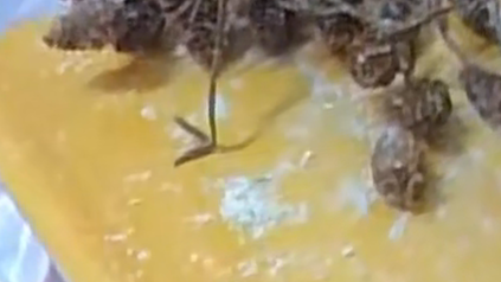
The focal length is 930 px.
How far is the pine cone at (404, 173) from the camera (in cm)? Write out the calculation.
Edges: (400, 126), (400, 210)
True span: about 3.5 cm
Apparent span = 210 - 126 = 84 px
Depth = focal length * true span / apparent span = 930 * 3.5 / 84 = 38.8 cm
